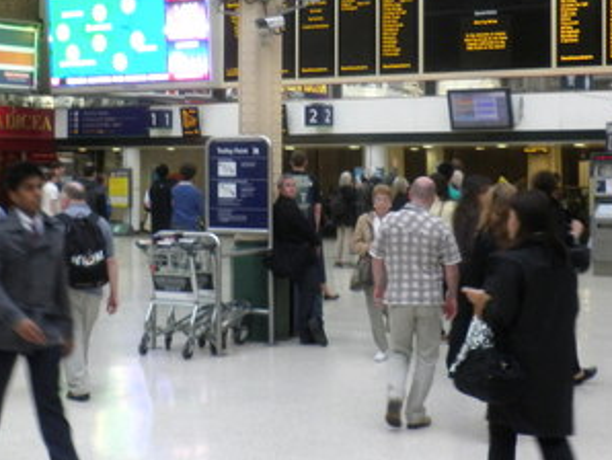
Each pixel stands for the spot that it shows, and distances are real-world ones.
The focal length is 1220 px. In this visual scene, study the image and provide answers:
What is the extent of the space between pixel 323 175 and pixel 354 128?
4515mm

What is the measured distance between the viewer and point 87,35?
23313mm

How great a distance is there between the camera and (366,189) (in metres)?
17.6

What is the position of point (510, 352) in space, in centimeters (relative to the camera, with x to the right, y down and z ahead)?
(81, 48, 488)

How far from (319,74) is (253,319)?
12363 mm

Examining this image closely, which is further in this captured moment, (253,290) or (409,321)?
(253,290)

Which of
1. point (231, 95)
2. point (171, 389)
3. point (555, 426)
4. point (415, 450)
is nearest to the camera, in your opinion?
point (555, 426)

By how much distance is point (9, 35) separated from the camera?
27.7 meters

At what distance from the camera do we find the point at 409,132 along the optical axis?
23.5m

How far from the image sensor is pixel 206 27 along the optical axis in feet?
70.2

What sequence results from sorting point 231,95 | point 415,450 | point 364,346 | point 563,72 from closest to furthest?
point 415,450, point 364,346, point 563,72, point 231,95

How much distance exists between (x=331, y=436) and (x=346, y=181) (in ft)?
41.4

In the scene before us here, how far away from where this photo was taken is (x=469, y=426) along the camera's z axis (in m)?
7.19

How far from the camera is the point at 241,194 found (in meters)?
10.7

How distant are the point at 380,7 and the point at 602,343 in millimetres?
12253

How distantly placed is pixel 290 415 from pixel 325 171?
69.6 feet

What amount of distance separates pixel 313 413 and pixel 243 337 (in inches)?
124

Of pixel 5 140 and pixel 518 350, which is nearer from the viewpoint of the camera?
pixel 518 350

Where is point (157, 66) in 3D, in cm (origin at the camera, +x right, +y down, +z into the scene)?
(-273, -299, 2216)

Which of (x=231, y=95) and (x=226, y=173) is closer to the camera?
(x=226, y=173)

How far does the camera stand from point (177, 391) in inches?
325

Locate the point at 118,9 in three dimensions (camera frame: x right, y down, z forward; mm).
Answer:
(-3566, -4185, 22832)

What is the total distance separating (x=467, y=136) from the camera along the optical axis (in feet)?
74.8
